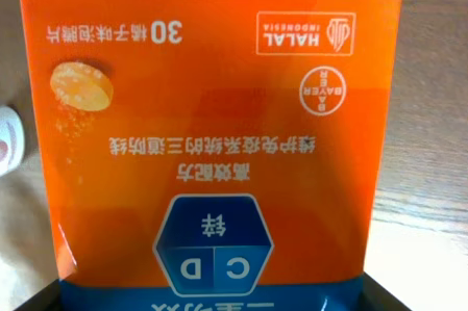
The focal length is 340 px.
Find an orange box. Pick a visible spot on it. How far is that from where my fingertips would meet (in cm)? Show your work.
Where the fingertips would meet: pixel (196, 280), depth ~ 9.5 cm
Orange box: pixel (213, 73), depth ~ 6.1 cm
Ahead = object depth - fingertip depth = 6.1 - 9.5 = -3.4 cm
Right of the fingertips ~ 0.3 cm
Down from the fingertips ~ -5.0 cm
Straight-line distance = sqrt(ahead**2 + right**2 + down**2) = sqrt((-3.4)**2 + 0.3**2 + (-5.0)**2) = 6.1 cm
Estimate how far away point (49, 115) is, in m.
0.063
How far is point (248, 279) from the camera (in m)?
0.068
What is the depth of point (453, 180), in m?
0.271
